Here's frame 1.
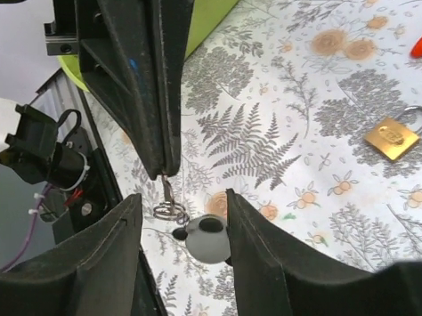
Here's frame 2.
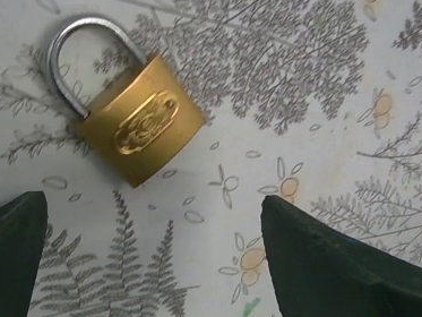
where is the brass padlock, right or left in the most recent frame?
Left.

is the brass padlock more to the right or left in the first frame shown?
Right.

